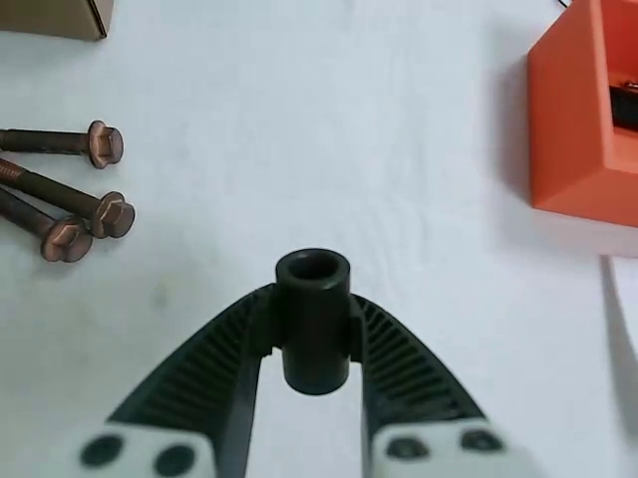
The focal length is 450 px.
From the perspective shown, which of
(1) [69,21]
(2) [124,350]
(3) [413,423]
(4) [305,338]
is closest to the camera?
(3) [413,423]

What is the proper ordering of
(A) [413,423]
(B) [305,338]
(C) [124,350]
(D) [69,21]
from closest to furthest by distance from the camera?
(A) [413,423] → (B) [305,338] → (C) [124,350] → (D) [69,21]

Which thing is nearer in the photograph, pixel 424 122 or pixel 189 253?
pixel 189 253

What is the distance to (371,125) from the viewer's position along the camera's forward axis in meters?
0.23

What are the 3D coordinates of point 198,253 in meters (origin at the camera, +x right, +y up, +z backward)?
(-0.058, -0.006, -0.200)

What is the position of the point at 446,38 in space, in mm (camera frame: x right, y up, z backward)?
(67, 115, -257)

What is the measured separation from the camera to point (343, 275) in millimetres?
121

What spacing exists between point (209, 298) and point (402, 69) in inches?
6.25

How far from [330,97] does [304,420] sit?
15.7 cm

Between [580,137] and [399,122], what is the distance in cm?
8.5

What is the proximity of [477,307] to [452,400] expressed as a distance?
13.5 centimetres

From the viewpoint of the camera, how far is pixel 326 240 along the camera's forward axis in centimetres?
21.1

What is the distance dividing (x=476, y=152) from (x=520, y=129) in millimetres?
32

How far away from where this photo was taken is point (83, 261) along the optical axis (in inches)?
7.50

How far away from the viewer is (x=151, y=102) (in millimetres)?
216

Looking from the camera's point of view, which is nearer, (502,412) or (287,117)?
(502,412)

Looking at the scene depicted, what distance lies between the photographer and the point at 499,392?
0.20 meters

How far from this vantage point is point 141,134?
0.691 ft

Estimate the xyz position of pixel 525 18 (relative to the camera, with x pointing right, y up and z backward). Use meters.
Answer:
(0.119, 0.133, -0.272)

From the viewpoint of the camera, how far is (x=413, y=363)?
99mm

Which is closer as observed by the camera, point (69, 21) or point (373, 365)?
point (373, 365)

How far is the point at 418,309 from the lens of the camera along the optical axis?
20.9cm

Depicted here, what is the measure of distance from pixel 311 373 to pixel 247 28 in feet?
0.62
